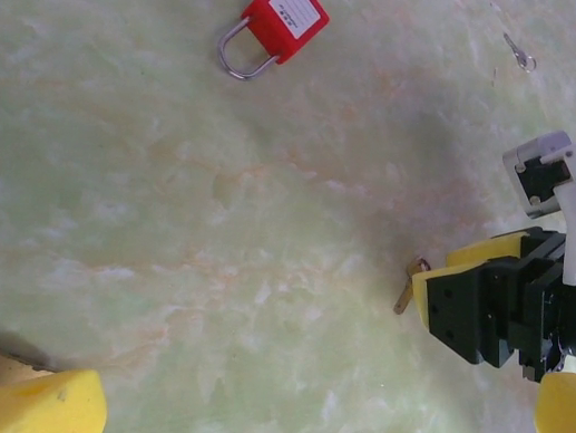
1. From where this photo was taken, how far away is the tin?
not in frame
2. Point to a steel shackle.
column 222, row 56
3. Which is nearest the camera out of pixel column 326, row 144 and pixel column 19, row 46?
pixel column 19, row 46
